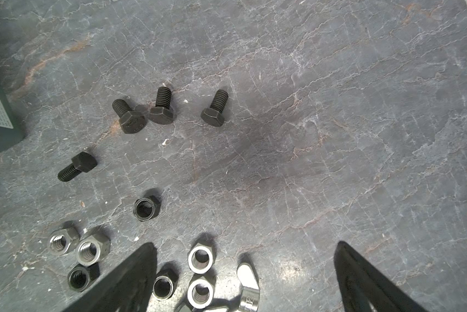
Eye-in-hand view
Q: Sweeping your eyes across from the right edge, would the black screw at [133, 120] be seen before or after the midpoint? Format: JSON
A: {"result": "after"}
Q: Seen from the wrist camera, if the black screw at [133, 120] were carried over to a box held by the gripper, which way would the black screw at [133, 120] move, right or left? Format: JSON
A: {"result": "right"}
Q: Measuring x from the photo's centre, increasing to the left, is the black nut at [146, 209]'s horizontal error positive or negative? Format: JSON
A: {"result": "positive"}
